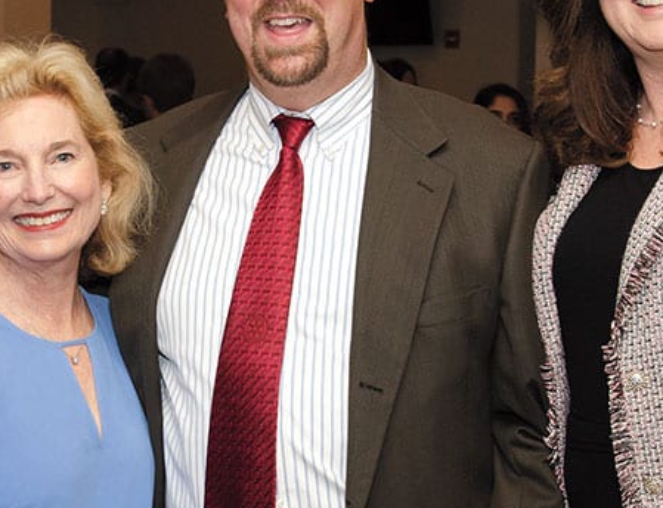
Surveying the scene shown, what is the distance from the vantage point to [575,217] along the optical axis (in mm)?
2272

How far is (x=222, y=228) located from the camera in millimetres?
2392

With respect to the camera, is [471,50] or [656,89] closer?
[656,89]

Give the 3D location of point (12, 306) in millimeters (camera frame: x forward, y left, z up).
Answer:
(2214, 454, -74)

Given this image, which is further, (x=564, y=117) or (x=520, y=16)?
(x=520, y=16)

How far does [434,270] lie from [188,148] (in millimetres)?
491

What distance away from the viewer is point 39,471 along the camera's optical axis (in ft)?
6.86

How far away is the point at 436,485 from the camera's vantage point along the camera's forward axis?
2.25 m

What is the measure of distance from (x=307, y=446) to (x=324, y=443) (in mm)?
24

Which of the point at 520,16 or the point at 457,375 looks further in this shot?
the point at 520,16

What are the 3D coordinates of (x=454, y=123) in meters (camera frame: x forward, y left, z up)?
(2.41, -0.18, 0.20)

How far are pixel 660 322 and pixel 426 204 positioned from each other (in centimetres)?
40

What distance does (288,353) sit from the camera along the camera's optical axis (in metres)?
2.27

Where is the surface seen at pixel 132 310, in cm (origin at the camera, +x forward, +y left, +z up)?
(238, 30, -9)

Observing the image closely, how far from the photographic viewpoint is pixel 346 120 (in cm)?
243

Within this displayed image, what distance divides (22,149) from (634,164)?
2.84 feet

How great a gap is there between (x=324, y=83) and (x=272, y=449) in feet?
1.86

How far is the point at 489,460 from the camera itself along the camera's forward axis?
7.63 ft

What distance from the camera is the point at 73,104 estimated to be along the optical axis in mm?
2252

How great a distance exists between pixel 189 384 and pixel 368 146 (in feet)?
1.48

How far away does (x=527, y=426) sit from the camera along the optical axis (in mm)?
2312
